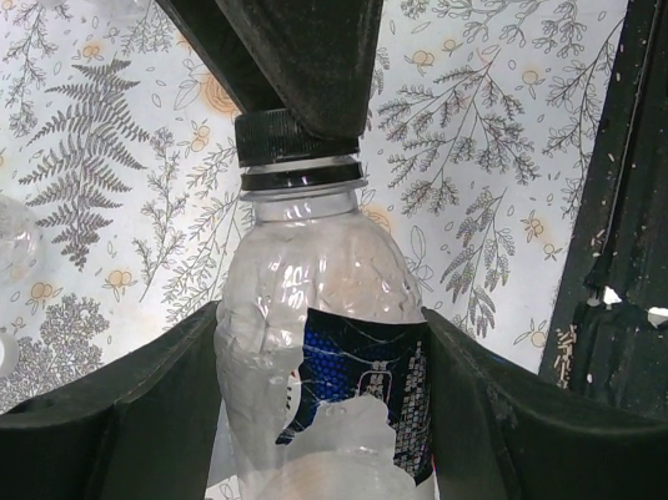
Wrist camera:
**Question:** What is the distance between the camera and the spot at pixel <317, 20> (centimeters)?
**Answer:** 9.7 centimeters

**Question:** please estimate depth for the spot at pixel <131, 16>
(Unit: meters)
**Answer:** 0.366 meters

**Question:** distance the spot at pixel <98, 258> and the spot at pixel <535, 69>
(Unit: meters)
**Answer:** 0.310 meters

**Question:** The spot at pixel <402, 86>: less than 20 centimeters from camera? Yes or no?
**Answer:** no

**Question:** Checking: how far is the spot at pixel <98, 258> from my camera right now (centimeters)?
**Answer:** 33.0 centimeters

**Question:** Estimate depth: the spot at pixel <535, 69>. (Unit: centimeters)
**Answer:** 30.5 centimeters

